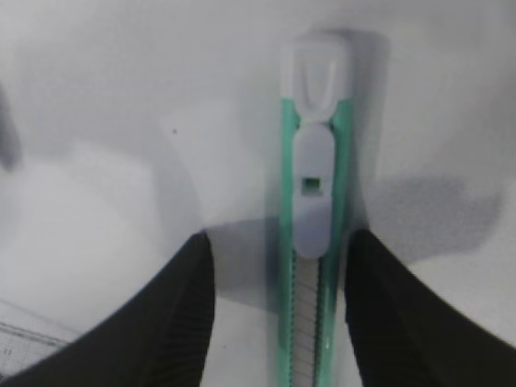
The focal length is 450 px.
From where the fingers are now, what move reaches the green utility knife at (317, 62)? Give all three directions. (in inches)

right 0.3 in; up 2.1 in; back 0.4 in

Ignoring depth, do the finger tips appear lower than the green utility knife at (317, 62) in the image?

yes

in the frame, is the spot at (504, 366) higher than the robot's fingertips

no

